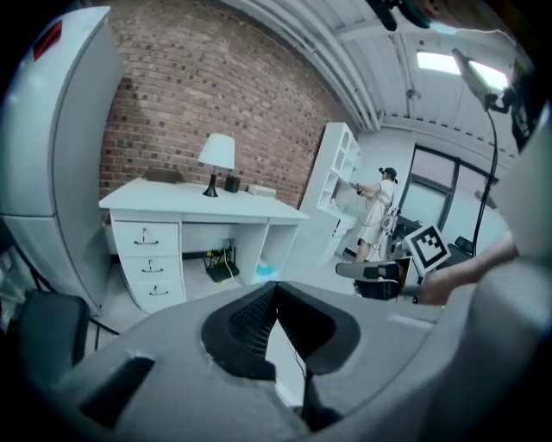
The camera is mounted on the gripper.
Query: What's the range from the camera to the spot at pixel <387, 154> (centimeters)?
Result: 186.8
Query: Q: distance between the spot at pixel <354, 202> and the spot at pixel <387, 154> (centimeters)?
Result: 116.0
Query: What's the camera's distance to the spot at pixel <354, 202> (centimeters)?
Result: 218.2
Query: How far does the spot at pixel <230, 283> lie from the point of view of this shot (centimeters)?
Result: 103.2
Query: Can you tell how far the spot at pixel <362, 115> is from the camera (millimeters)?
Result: 1634
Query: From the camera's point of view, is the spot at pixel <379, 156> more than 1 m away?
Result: yes
